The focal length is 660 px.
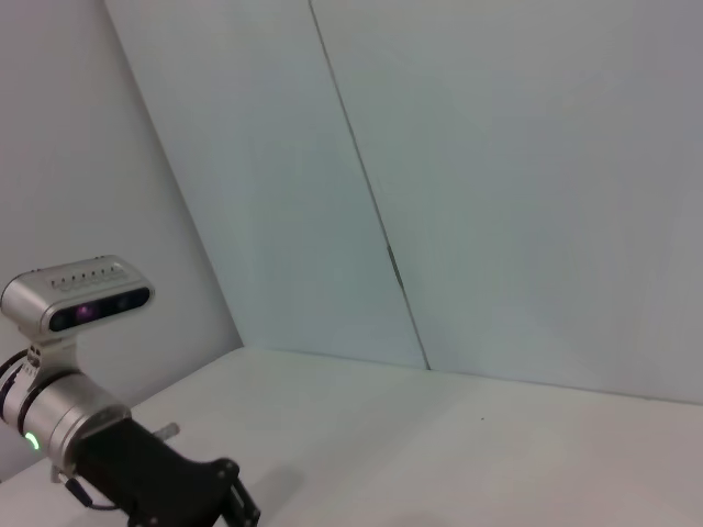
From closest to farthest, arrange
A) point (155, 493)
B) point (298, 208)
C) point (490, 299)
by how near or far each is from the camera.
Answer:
point (155, 493) < point (490, 299) < point (298, 208)

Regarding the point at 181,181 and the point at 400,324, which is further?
the point at 181,181

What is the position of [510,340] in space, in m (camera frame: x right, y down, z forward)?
(0.157, 0.078, 0.694)

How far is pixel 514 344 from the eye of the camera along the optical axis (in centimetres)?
69.2

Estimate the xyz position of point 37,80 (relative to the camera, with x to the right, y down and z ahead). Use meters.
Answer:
(-0.436, -0.252, 0.911)

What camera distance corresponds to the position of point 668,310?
55.8cm

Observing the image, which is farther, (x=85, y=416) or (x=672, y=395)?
(x=672, y=395)

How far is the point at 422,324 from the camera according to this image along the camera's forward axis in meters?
0.780

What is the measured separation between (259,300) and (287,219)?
189mm

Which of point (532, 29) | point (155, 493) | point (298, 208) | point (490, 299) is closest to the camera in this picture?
point (155, 493)

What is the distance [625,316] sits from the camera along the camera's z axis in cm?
58.8

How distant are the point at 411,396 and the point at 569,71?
1.293ft

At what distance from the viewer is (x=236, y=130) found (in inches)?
35.00

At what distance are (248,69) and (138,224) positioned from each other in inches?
12.55

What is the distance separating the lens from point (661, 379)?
59.1 centimetres

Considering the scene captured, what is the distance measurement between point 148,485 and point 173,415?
1.577 ft

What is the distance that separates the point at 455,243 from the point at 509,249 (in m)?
0.064

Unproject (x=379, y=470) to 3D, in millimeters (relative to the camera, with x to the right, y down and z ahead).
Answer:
(19, 193, 630)

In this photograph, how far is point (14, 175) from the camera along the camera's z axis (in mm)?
890

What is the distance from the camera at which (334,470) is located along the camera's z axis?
653mm

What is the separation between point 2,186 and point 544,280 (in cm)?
69.8

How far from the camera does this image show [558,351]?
657 millimetres

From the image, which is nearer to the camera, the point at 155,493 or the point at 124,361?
the point at 155,493
